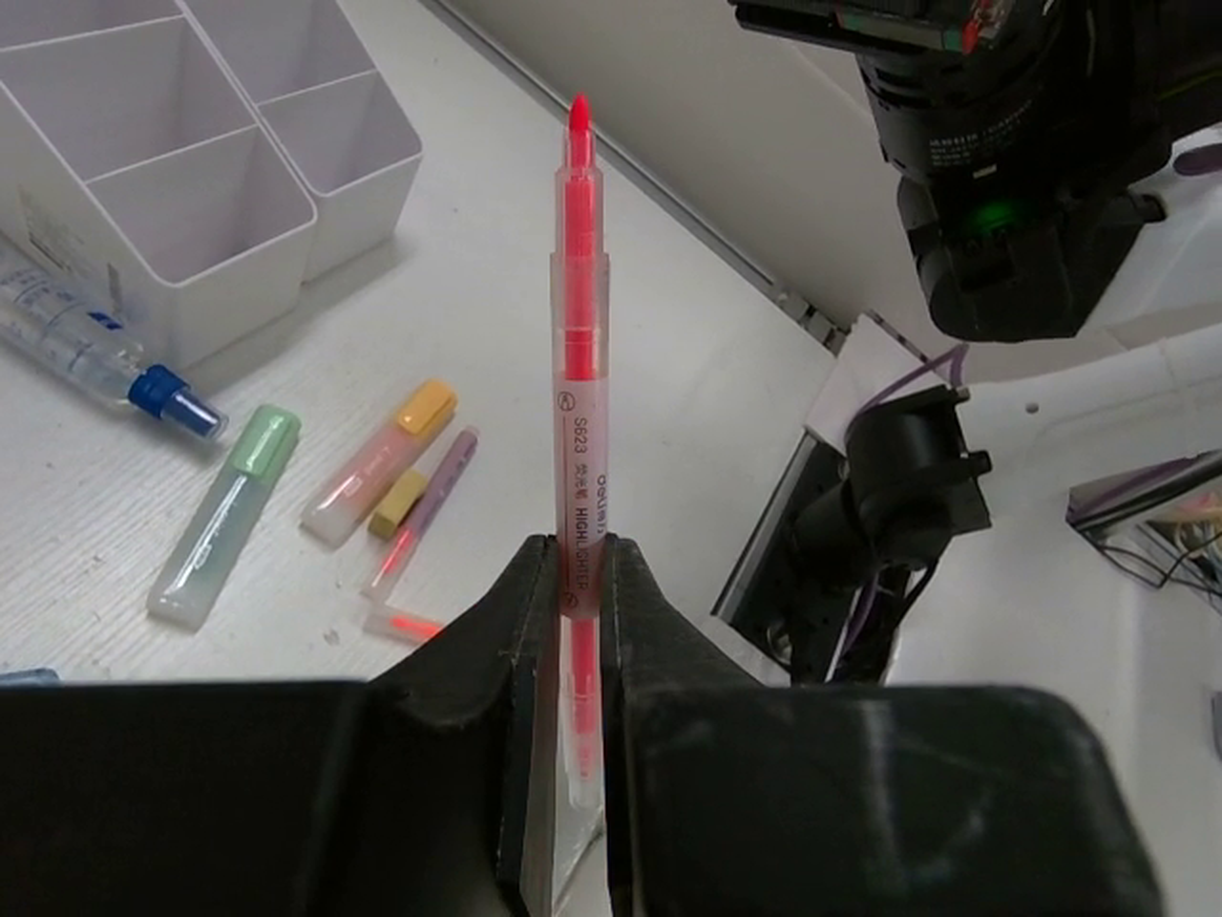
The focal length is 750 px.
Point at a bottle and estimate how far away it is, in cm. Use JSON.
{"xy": [86, 339], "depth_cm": 34.3}
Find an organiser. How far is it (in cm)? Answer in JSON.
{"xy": [182, 182], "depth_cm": 35.5}
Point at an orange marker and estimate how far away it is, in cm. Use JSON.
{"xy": [382, 459], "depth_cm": 40.0}
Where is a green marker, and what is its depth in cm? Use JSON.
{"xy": [226, 512], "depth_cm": 34.6}
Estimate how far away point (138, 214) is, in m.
0.345
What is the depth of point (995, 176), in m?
0.249
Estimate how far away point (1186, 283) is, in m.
0.282
